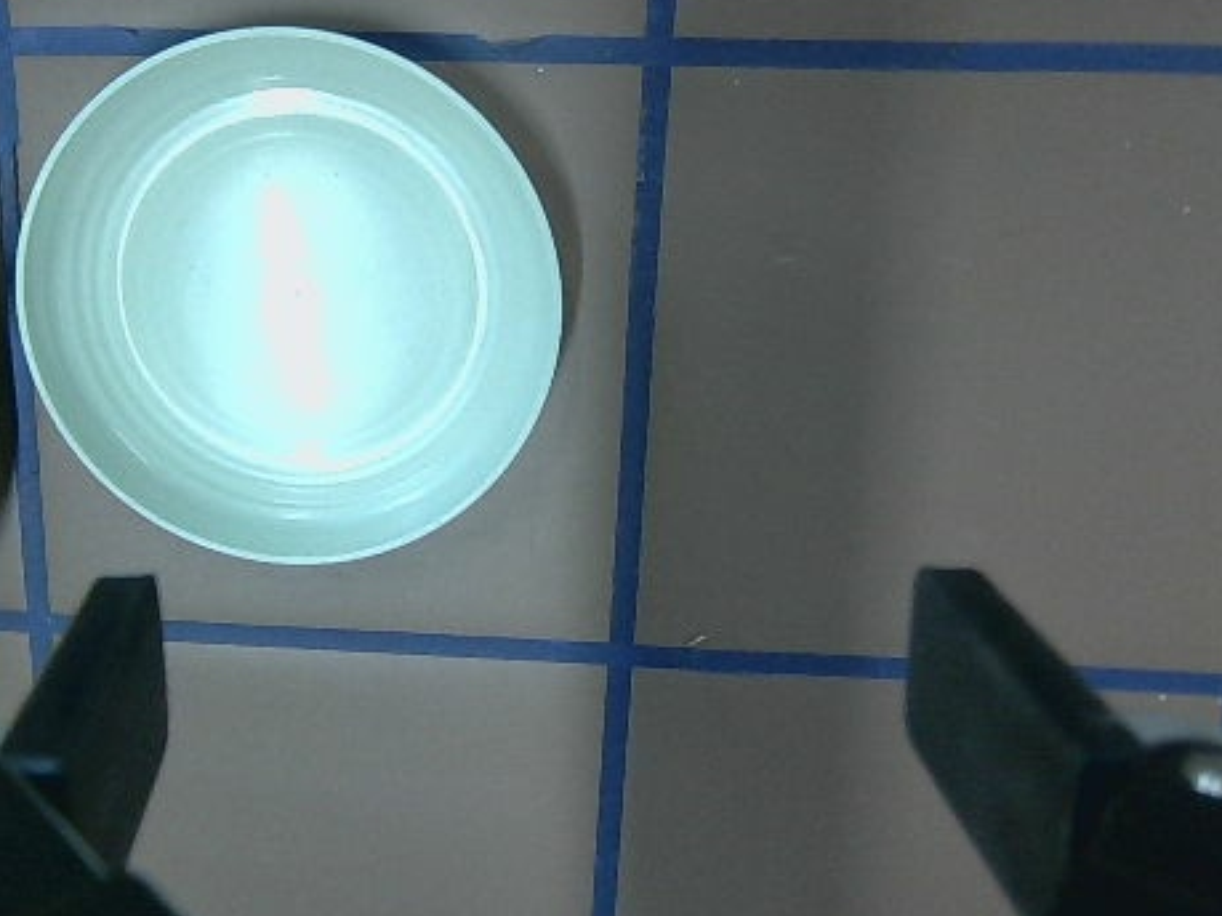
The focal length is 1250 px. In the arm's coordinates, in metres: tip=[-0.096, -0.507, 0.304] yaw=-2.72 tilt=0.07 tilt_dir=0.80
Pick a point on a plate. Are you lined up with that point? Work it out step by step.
Plate: at (86, 414)
Going straight down, the gripper lands at: (546, 221)
Error right in the image ≈ -0.171 m
Error up in the image ≈ -0.073 m
Image right, in the arm's axes = (cos(yaw), sin(yaw)) = (cos(-2.72), sin(-2.72)) = (-0.912, -0.409)
Image up, in the arm's axes = (-sin(yaw), cos(yaw)) = (0.409, -0.912)
Move = error right · image right + error up · image up = -0.171 · (-0.912, -0.409) + (-0.073) · (0.409, -0.912) = (0.126, 0.137) m
Target = tip + move = (-0.096, -0.507) + (0.126, 0.137) = (0.030, -0.370) m
Distance to move = √(0.126² + 0.137²) = 0.186 m
Lined up (within 0.02 m)? 0.186 ≥ 0.02, so no
